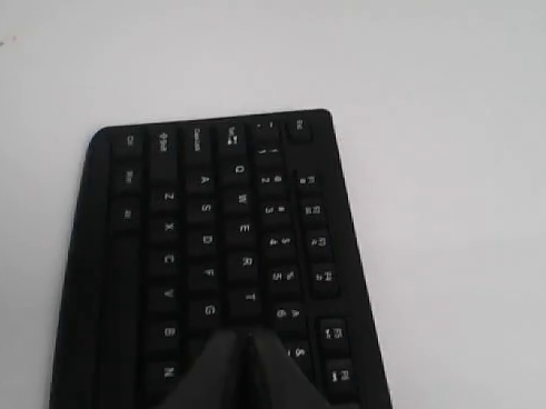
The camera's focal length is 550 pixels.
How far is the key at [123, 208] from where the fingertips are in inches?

The fingertips are 7.1 inches from the key at [123, 208].

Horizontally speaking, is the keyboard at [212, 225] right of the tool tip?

No.

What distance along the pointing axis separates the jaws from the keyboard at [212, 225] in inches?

Roughly 6.3 inches.

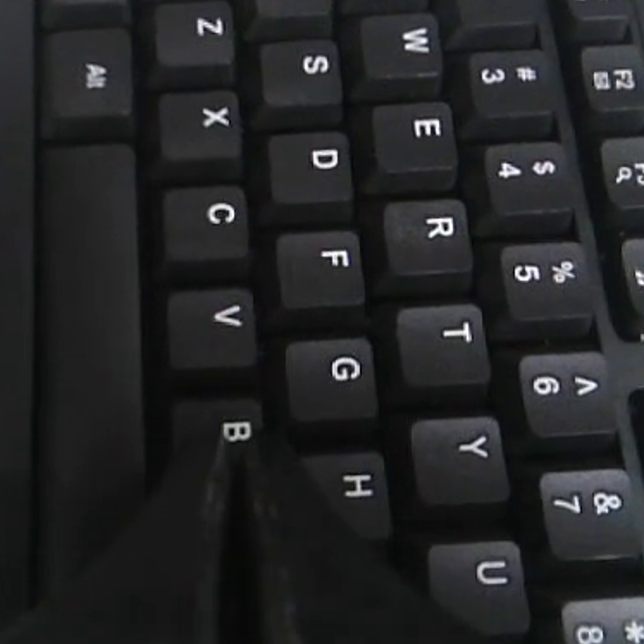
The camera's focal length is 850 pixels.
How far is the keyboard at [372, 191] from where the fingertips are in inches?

The fingertips are 2.6 inches from the keyboard at [372, 191].

